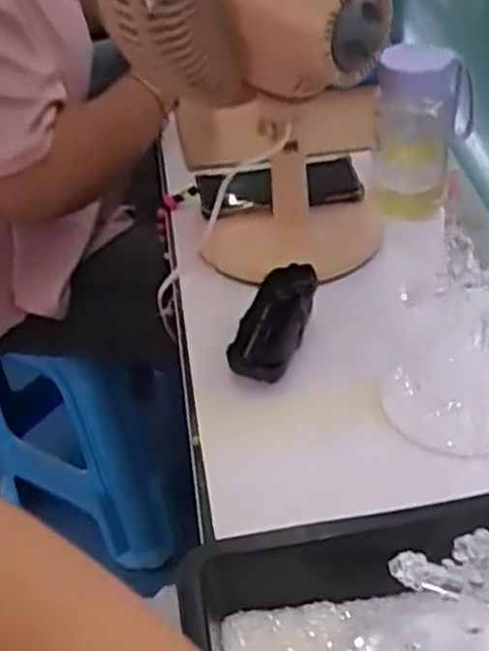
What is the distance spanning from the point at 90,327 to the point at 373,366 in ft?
1.593

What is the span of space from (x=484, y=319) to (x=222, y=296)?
249 mm

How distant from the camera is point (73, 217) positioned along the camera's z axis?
1019mm

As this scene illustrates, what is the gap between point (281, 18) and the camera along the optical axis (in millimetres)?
703

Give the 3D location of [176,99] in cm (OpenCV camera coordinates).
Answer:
(-6.7, -23.2, 91.9)

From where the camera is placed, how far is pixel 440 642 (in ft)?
1.265

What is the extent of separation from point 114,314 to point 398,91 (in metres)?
0.432

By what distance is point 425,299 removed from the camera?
586mm

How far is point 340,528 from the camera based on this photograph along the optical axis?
413mm

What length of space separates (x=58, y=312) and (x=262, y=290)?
420 mm

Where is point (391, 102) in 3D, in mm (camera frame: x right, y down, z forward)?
(149, -209, 803)

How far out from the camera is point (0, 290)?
1.007m

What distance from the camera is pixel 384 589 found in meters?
0.444

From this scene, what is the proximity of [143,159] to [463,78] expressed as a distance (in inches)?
16.03

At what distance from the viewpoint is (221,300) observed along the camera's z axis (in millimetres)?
718

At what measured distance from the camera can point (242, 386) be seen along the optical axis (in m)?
0.646

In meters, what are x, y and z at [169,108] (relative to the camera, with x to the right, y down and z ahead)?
(-0.077, -0.229, 0.941)
